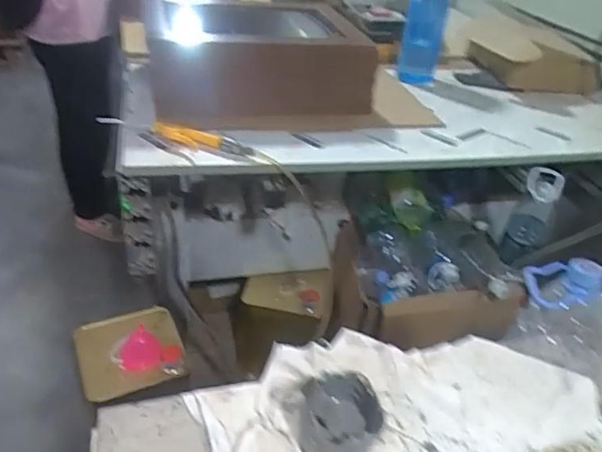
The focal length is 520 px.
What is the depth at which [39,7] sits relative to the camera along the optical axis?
6.278ft

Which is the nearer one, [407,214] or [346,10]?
[407,214]

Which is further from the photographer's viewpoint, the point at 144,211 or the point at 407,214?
the point at 407,214

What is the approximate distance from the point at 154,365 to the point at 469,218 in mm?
956

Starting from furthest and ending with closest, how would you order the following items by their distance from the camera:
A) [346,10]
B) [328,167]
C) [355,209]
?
1. [346,10]
2. [355,209]
3. [328,167]

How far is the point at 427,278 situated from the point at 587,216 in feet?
1.971

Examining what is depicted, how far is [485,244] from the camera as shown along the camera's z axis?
139.3 cm

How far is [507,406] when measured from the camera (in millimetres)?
514

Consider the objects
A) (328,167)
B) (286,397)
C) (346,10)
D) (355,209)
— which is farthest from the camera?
(346,10)

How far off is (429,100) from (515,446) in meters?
0.989

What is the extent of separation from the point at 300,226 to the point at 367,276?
247mm

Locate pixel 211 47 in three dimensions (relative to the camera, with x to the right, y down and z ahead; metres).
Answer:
(-0.201, -0.402, 1.167)

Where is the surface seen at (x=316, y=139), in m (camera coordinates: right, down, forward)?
(0.033, -0.179, 1.070)

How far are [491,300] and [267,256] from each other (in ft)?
2.110

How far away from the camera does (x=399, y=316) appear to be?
130.9 cm

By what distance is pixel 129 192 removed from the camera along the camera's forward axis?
98.2 cm

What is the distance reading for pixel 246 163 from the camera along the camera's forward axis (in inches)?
38.18

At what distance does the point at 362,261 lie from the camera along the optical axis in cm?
149.4

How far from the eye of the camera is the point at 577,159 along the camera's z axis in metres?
1.097

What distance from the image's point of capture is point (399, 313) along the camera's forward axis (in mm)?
1310

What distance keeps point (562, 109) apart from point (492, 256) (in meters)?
0.420

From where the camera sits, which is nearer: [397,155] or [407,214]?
[397,155]

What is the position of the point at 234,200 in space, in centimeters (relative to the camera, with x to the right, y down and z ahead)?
(-17.8, -6.8, 139.7)
